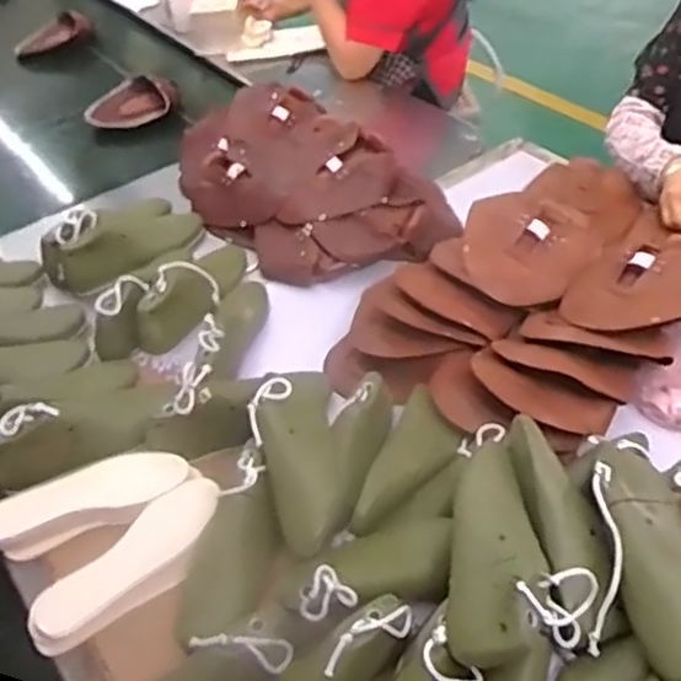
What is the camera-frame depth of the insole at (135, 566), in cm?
84.5
